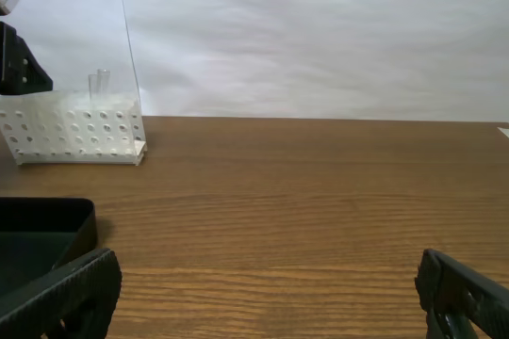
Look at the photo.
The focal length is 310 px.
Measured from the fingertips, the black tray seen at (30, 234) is 13.7 in away.
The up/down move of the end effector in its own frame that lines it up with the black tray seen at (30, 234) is 5.6 in down.
